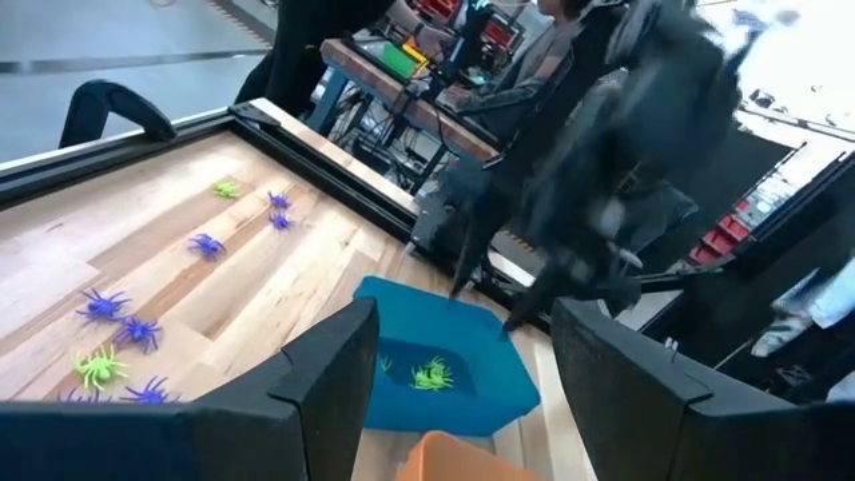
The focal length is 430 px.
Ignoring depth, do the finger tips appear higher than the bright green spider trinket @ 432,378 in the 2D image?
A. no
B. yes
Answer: B
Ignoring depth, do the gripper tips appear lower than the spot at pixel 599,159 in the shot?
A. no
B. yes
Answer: B
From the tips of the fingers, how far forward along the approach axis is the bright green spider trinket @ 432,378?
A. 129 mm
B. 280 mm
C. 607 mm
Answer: B
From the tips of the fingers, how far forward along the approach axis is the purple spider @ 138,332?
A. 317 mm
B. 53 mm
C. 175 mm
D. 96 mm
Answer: C
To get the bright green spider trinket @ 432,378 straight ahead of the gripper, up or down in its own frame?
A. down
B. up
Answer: A
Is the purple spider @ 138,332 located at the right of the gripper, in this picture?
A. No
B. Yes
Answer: A
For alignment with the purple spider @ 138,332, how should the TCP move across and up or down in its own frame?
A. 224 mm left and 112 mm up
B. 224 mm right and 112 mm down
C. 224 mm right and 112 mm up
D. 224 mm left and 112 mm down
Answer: D
